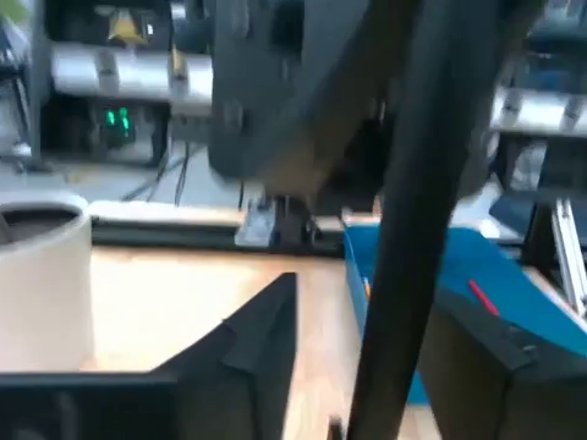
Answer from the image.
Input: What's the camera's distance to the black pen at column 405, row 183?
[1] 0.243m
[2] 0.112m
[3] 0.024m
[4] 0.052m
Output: [4] 0.052m
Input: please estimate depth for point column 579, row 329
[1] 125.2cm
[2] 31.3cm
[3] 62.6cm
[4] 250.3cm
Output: [2] 31.3cm
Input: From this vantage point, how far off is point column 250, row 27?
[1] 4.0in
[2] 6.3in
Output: [1] 4.0in
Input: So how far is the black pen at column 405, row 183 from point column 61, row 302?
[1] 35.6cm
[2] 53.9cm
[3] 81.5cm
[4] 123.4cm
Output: [1] 35.6cm
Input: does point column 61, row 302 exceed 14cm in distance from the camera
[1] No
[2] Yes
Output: [2] Yes
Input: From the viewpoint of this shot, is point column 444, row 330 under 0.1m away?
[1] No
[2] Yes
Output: [2] Yes
